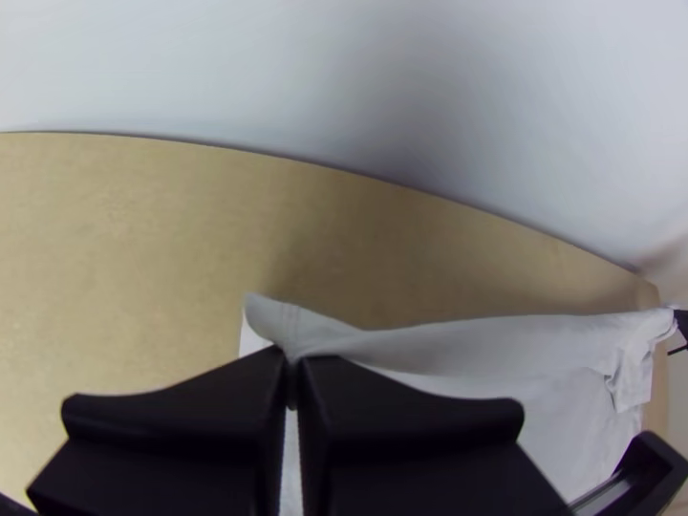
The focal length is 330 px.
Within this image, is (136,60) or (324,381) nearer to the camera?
(324,381)

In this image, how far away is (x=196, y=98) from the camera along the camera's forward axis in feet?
0.60

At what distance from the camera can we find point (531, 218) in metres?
0.35

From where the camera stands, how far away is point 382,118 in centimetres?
21.7

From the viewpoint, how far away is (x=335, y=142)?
0.24 m

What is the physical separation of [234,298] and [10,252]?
15.6cm

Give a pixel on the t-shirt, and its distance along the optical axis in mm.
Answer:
(477, 348), 224 mm

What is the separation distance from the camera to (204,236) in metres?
0.18

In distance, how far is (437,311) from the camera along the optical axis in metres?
0.23

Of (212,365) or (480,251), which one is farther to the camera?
(480,251)

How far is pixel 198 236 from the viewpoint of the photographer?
0.18 metres

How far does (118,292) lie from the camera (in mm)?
152

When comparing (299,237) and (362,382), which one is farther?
(299,237)

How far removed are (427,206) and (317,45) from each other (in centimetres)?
15.2

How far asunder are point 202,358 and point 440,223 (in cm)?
20.1

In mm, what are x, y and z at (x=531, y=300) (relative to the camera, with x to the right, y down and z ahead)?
(180, 39, 276)

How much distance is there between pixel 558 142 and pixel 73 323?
378 millimetres

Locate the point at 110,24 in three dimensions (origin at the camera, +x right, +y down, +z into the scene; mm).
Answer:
(-123, -135, 114)
